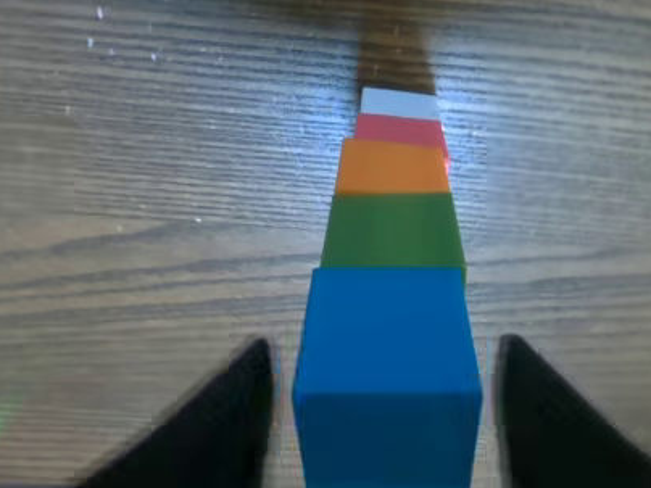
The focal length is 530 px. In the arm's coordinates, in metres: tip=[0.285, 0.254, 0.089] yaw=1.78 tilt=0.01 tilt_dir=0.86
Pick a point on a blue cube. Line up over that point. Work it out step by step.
Blue cube: at (421, 427)
Going straight down, the gripper lands at: (386, 150)
Gap right in the picture ≈ 0.005 m
Gap up in the picture ≈ 0.014 m, ignoring height (the point only appears below the landing spot because of the viewpoint)
Picture right, in the arm's axes = (cos(yaw), sin(yaw)) = (cos(1.78), sin(1.78)) = (-0.208, 0.978)
Picture up, in the arm's axes = (-sin(yaw), cos(yaw)) = (-0.978, -0.208)
Move = gap right * picture right + gap up * picture up = 0.005 * (-0.208, 0.978) + 0.014 * (-0.978, -0.208) = (-0.015, 0.002) m
New position = tip + move = (0.285, 0.254) + (-0.015, 0.002) = (0.270, 0.256) m
Length of the move = sqrt((-0.015)^2 + 0.002^2) = 0.015 m
Lined up to begin with (within 0.02 m)? 0.015 < 0.02, so yes
